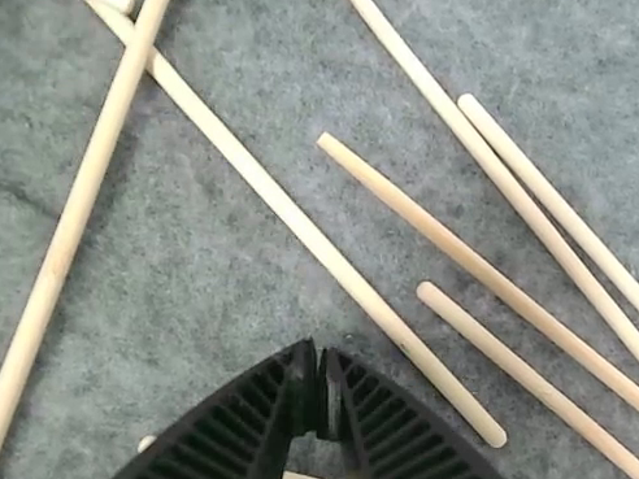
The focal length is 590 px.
Who's farther from the camera here, the surface at (431, 70) or the surface at (272, 458)? surface at (431, 70)
Say the depth of the surface at (521, 264). Give it in cm. Just the number. 17.5
Q: distance between the surface at (588, 300) and the surface at (21, 165)? Give it in cm. Just the number. 16.3
camera to the surface at (21, 165) distance pls
Give it in cm. Just the number. 15.3
farther from camera: the surface at (252, 68) or the surface at (40, 303)? surface at (252, 68)
